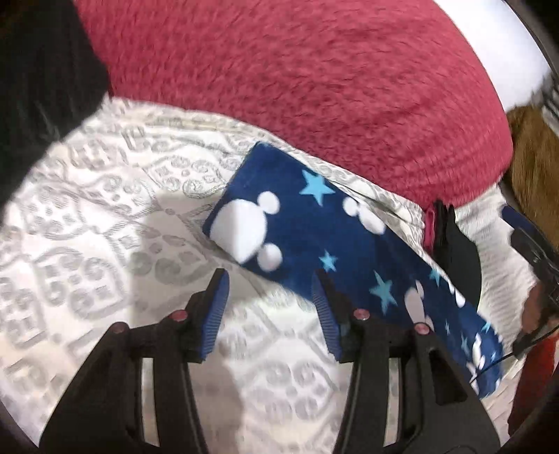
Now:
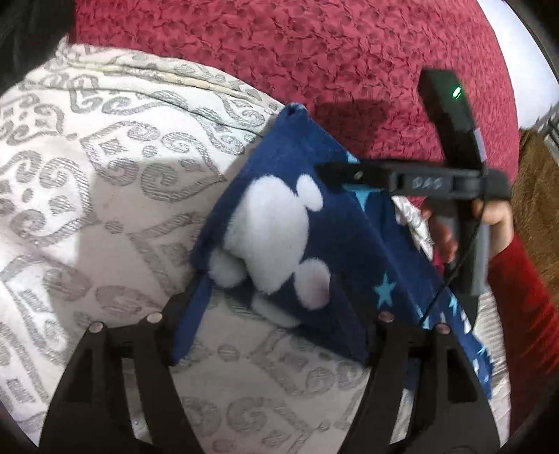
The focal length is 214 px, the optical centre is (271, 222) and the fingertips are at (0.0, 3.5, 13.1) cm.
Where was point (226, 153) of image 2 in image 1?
[230, 170]
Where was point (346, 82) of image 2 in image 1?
[309, 108]
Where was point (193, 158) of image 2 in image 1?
[210, 174]
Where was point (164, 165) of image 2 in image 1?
[194, 179]
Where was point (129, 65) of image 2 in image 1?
[162, 119]
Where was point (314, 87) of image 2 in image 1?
[287, 116]
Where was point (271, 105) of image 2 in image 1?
[259, 134]
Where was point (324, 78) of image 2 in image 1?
[292, 109]
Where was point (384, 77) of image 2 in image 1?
[338, 96]
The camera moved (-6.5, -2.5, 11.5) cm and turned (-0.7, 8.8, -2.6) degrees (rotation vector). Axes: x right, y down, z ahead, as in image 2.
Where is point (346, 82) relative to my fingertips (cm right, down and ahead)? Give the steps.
In image 1: (309, 108)
Lens distortion: too large to triangulate
Depth by eye ≈ 19.6 cm
Right of the camera ≈ 8.6 cm
Down from the camera ≈ -16.0 cm
From the fingertips = (right, down, depth) - fingertips = (8.6, -16.0, 19.6) - (0.0, 3.5, 13.1) = (8.6, -19.5, 6.5) cm
Is that point where the fingertips would close? no
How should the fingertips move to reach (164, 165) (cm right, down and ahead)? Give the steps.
In image 1: (194, 179)
Lens distortion: too large to triangulate
Depth by eye ≈ 11.1 cm
Right of the camera ≈ -6.3 cm
Down from the camera ≈ -3.3 cm
From the fingertips = (right, down, depth) - fingertips = (-6.3, -3.3, 11.1) - (0.0, 3.5, 13.1) = (-6.3, -6.8, -2.0) cm
Is that point where the fingertips would close? no
